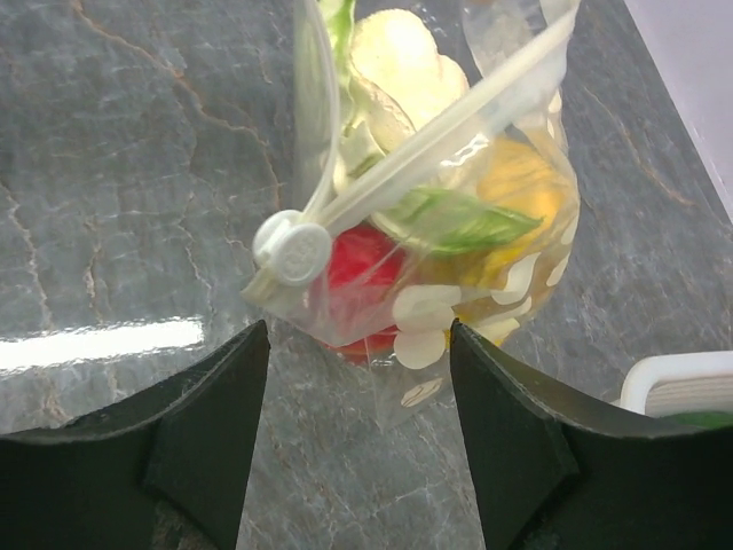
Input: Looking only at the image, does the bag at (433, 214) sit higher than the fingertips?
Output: yes
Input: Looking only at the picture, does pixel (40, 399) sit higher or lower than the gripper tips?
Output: lower
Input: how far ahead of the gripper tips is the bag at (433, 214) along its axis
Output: 2.5 centimetres
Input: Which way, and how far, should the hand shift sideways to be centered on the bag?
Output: 2.4 centimetres right
